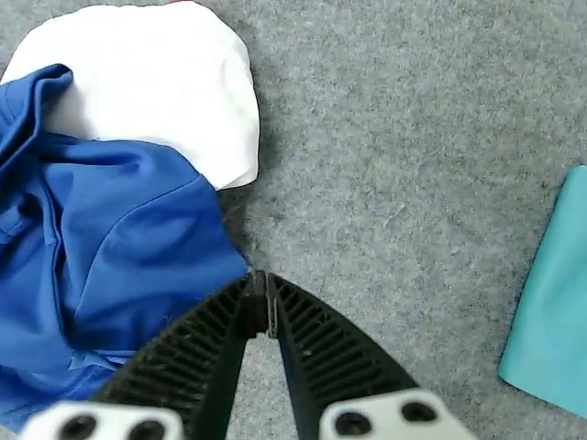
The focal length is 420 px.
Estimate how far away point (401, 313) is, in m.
0.28
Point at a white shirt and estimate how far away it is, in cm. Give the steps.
Position in the image: (157, 82)
Edge pixels: (27, 34), (259, 114)
Apparent size = sqrt((259 - 27)^2 + (114 - 34)^2) = 245 px
Physical size ≈ 13.3 cm
Depth = focal length * physical size / apparent size = 420 * 13.3 / 245 = 22.8 cm
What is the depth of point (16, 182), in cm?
19.9
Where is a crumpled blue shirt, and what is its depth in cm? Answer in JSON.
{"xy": [119, 238], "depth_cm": 20.6}
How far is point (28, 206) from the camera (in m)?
0.20
